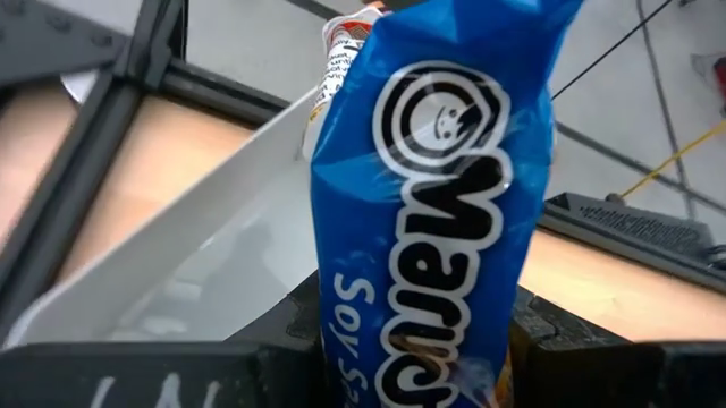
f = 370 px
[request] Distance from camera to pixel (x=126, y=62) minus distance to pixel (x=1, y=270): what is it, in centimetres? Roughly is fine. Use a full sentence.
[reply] Subtracting the depth of pixel (x=1, y=270) from that of pixel (x=126, y=62) gives 5cm.
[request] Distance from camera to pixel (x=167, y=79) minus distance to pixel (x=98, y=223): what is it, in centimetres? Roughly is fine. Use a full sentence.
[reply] Subtracting the depth of pixel (x=98, y=223) from that of pixel (x=167, y=79) gives 3cm.
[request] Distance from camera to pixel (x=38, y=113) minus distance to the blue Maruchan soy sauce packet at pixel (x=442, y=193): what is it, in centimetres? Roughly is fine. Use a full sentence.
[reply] Subtracting the depth of the blue Maruchan soy sauce packet at pixel (x=442, y=193) from that of pixel (x=38, y=113) gives 14cm.
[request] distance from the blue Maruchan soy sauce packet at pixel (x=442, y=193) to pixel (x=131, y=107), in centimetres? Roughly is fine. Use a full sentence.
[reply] From the blue Maruchan soy sauce packet at pixel (x=442, y=193) to pixel (x=131, y=107) it is 21cm.
